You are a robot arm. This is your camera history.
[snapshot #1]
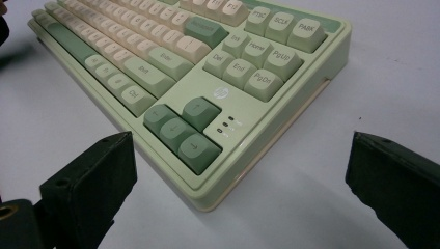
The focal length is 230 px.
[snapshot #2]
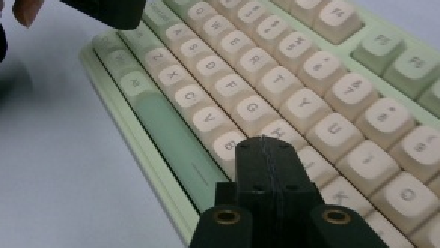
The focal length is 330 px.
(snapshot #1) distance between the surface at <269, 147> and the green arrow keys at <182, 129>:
54 mm
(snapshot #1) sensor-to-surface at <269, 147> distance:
140 mm
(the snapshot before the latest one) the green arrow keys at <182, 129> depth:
129 mm
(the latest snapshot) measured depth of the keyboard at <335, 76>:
148 mm
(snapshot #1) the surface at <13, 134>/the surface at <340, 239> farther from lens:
The surface at <13, 134>
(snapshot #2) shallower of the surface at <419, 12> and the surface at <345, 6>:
The surface at <345, 6>
